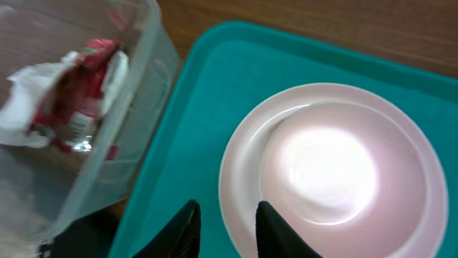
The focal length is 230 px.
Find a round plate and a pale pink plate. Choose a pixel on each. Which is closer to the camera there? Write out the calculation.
Round plate: at (374, 236), depth ≈ 18.3 cm
Pale pink plate: at (338, 160), depth ≈ 21.6 cm
Depths: 18.3 < 21.6
Answer: round plate
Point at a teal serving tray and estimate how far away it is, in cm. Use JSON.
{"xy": [250, 60], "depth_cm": 24.6}
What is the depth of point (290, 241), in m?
0.062
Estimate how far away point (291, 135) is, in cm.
22.4
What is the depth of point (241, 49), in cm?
24.9
